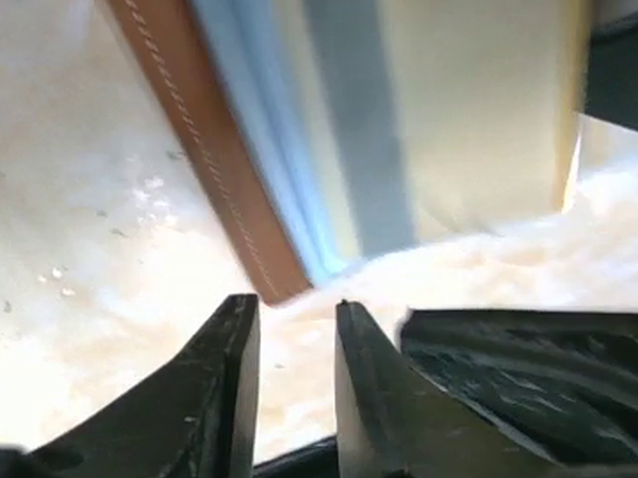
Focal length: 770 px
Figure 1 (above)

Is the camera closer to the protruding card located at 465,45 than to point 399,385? no
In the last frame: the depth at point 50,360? 0.187 metres
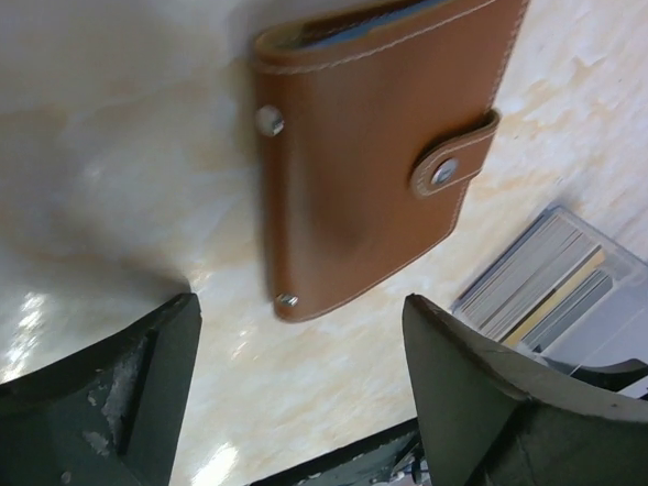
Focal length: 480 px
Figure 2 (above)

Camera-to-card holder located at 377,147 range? 0.126 metres
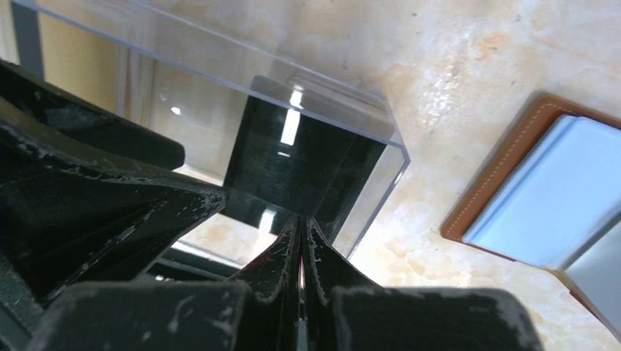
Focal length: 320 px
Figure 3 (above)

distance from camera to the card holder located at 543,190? 0.180 metres
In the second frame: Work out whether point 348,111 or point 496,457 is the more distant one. point 348,111
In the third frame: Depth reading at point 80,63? 0.150 metres
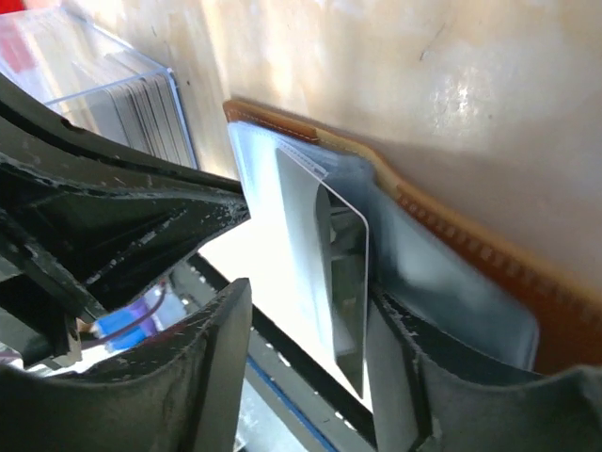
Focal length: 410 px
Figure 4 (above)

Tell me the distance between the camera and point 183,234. 0.181 metres
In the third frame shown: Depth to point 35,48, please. 0.149 metres
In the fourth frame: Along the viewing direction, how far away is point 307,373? 0.280 metres
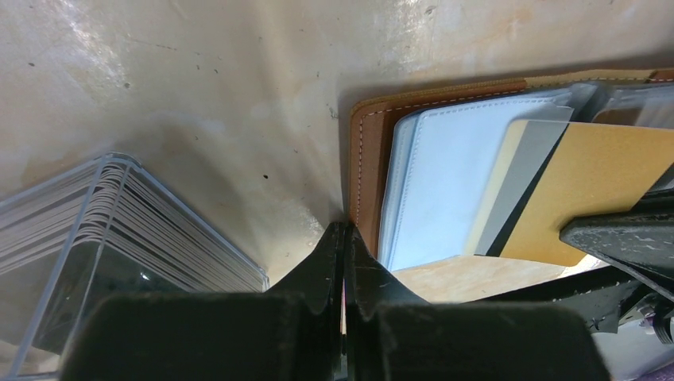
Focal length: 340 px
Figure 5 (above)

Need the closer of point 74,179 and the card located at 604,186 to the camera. point 74,179
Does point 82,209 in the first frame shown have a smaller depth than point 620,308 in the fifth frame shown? yes
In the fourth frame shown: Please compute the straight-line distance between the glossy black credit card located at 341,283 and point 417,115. 0.063 metres
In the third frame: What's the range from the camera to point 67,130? 0.122 metres
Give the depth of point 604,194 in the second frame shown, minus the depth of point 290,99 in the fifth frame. 0.246 metres
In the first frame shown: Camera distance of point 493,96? 0.156 metres
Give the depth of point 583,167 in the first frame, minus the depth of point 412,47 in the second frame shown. 0.098 metres
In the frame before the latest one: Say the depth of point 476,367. 0.071 metres
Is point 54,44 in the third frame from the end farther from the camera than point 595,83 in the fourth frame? yes
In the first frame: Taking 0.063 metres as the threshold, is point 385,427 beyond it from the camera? yes
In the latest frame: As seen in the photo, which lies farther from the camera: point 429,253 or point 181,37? point 429,253
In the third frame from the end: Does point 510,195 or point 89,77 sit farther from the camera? point 510,195
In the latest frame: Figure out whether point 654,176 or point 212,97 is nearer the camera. point 212,97
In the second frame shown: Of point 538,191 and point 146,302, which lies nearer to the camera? point 146,302
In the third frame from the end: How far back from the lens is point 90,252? 0.099 metres
